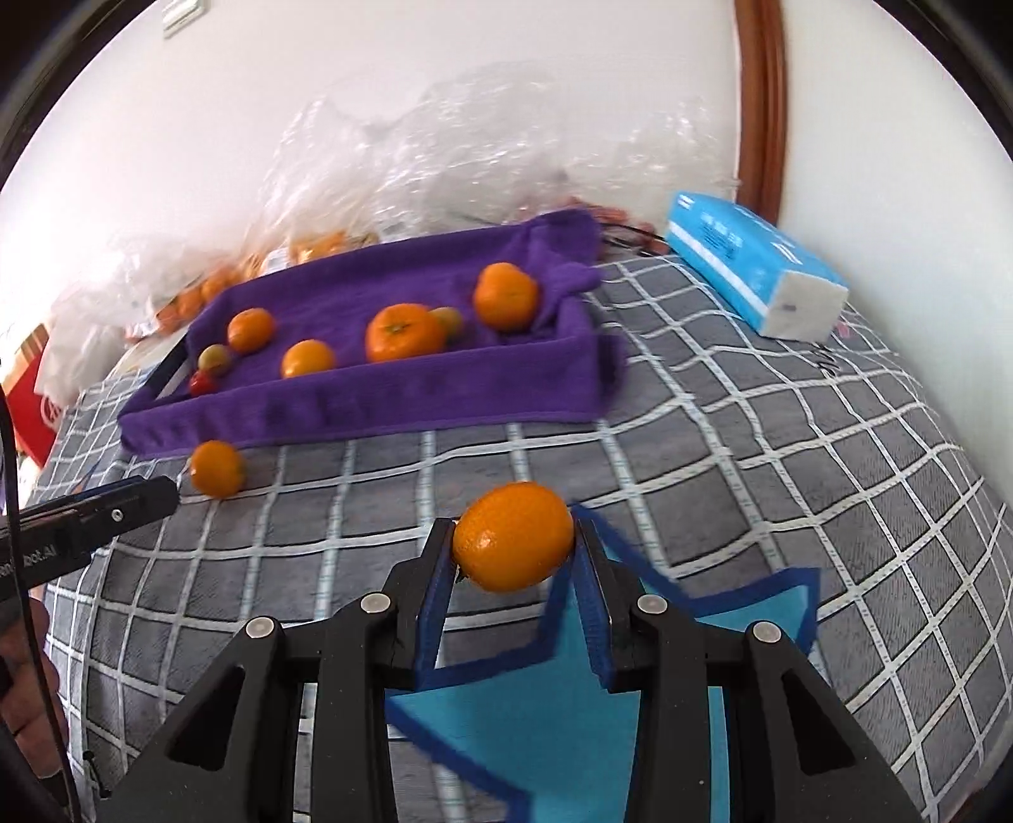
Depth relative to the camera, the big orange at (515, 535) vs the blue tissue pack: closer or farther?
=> Closer.
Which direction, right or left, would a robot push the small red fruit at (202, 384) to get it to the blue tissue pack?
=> Right.
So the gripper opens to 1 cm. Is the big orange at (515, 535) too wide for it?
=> Yes.
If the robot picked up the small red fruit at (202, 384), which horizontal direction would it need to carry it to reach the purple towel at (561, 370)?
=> Right.
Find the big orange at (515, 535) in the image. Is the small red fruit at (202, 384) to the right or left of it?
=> Left.
